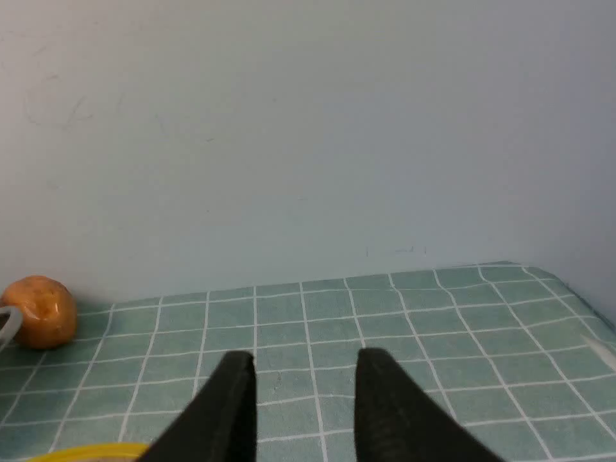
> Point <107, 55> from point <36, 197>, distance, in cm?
15.3
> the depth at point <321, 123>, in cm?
53.7
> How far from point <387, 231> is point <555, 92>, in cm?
19.7
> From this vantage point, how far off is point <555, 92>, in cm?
54.3
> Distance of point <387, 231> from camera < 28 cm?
no
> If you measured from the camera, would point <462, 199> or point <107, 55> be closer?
point <107, 55>
